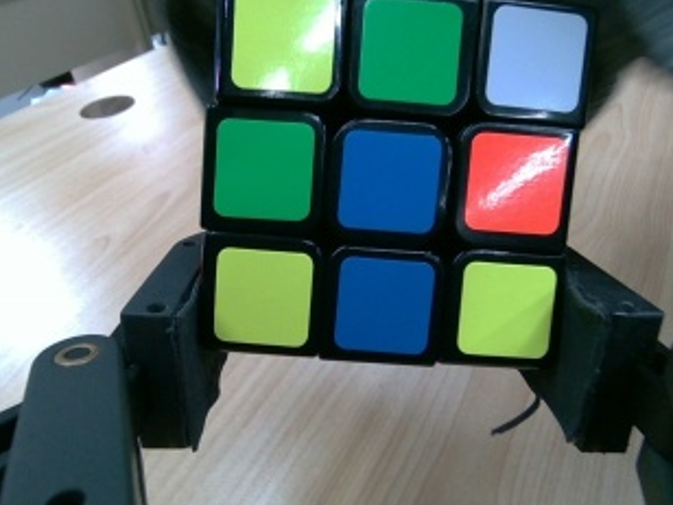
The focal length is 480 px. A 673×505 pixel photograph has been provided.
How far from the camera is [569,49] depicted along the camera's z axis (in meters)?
0.079

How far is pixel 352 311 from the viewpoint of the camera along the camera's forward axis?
0.267 ft

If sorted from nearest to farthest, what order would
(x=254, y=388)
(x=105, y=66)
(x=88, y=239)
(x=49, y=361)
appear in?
1. (x=49, y=361)
2. (x=254, y=388)
3. (x=88, y=239)
4. (x=105, y=66)

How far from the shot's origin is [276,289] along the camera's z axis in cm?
8.1

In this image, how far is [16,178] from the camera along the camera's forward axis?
1.091ft

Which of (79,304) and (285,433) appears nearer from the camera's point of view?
(285,433)

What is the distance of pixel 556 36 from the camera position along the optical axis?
78mm

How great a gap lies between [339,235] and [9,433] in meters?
0.058

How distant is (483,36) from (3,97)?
5.660ft

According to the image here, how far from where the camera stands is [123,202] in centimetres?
29.7

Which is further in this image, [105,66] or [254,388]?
[105,66]

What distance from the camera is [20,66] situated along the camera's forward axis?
4.614ft

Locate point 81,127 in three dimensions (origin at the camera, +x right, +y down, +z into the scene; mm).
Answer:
(-215, -105, 390)

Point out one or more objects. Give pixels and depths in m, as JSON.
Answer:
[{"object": "puzzle cube", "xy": [387, 175], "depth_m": 0.080}]

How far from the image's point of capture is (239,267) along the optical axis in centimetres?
8.0

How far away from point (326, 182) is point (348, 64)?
0.019 meters

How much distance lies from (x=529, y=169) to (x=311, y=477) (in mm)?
126

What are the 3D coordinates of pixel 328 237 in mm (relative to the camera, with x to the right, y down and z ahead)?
(-1, -3, 82)
